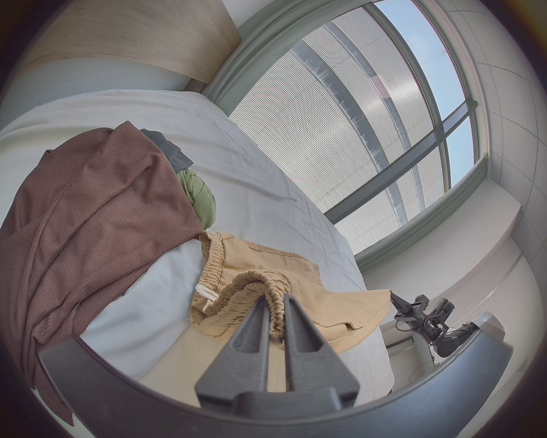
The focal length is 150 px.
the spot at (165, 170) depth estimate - 198 mm.
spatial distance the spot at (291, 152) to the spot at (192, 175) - 1071 mm.
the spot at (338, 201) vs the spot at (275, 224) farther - The spot at (338, 201).
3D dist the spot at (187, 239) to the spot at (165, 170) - 117 mm.
